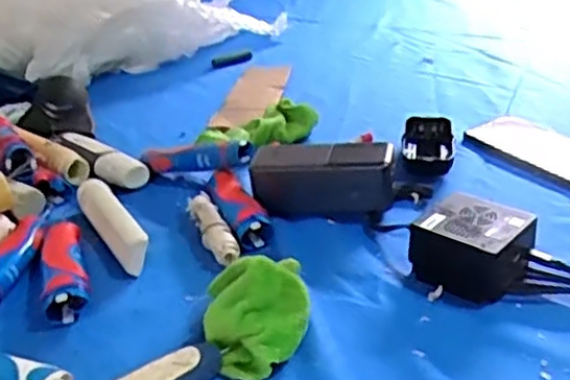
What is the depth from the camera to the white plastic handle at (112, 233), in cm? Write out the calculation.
Edge pixels: (82, 183), (143, 268)
Physical size parallel to the image plane ≈ 9.2 cm
Size in the image = √((143 - 82)² + (268 - 183)²) = 105 px
Focal length ≈ 730 px
Distance from the camera = focal length × physical size / size in the image = 730 × 9.2 / 105 = 64.0 cm
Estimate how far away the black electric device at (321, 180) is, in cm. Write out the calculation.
Edge pixels: (250, 181), (394, 177)
Physical size parallel to the image plane ≈ 13.3 cm
Size in the image = √((394 - 250)² + (181 - 177)²) = 144 px
Distance from the camera = focal length × physical size / size in the image = 730 × 13.3 / 144 = 67.4 cm
